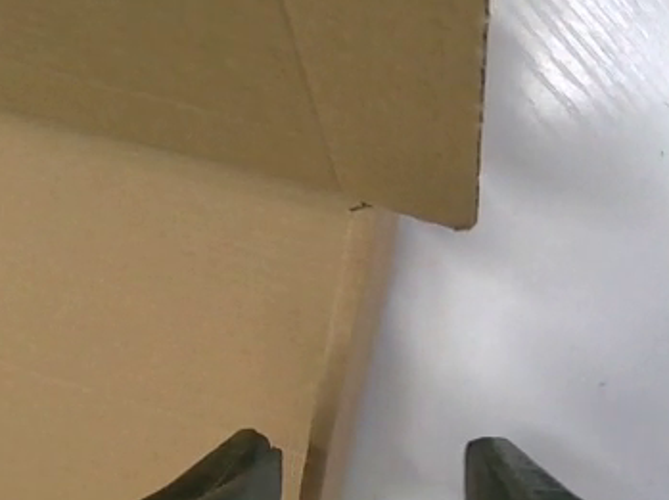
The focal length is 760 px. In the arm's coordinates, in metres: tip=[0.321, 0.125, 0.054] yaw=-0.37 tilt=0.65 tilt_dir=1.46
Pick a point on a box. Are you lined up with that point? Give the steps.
Box: pixel (104, 148)
Going straight down, the gripper lands at: (404, 390)
Error right in the image ≈ -0.072 m
Error up in the image ≈ 0.059 m
Image right, in the arm's axes = (cos(yaw), sin(yaw)) = (cos(-0.37), sin(-0.37)) = (0.932, -0.362)
Image up, in the arm's axes = (-sin(yaw), cos(yaw)) = (0.362, 0.932)
Move = error right * image right + error up * image up = -0.072 * (0.932, -0.362) + 0.059 * (0.362, 0.932) = (-0.046, 0.081) m
Target = tip + move = (0.321, 0.125) + (-0.046, 0.081) = (0.275, 0.206) m
Distance to move = sqrt((-0.046)^2 + 0.081^2) = 0.093 m
Lined up (within 0.02 m)? 0.093 >= 0.02, so no
